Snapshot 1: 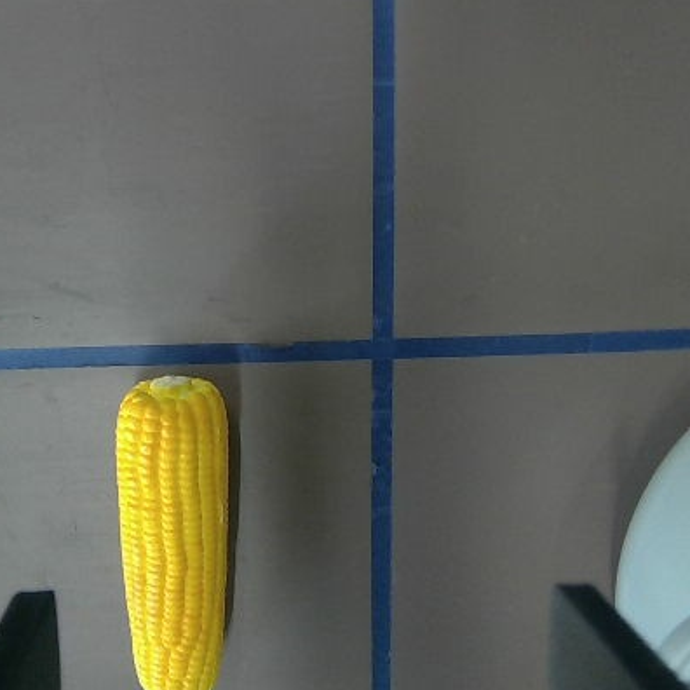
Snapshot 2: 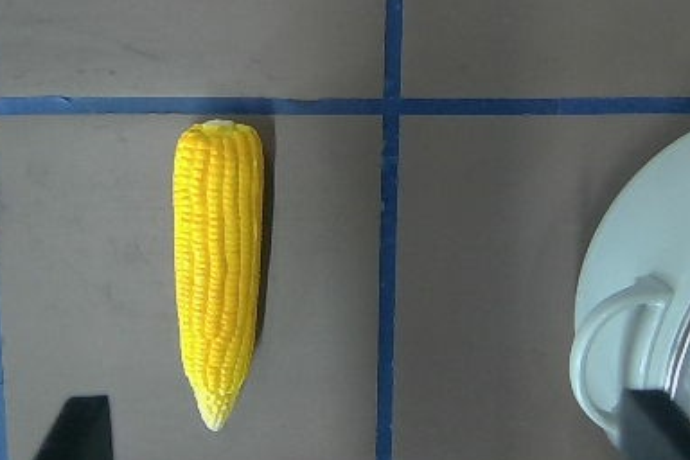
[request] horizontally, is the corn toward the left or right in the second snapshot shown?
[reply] left
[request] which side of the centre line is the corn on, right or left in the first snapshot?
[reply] left
